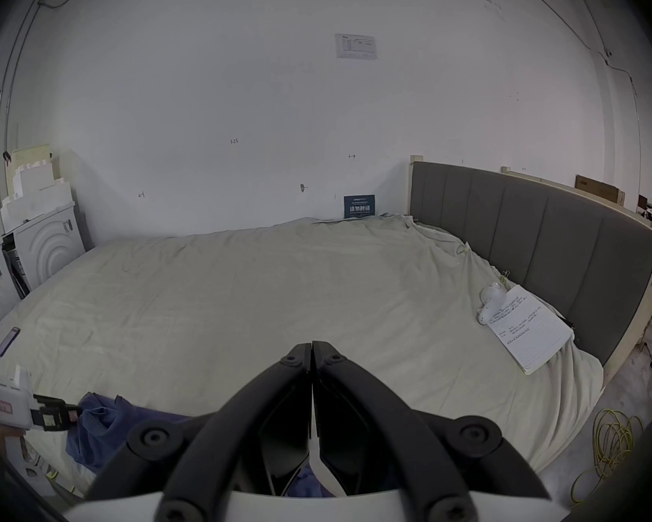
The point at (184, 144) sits 94.1 cm from the camera.
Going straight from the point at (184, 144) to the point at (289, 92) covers 62.6 cm.
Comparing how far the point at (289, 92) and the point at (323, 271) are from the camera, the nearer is the point at (323, 271).
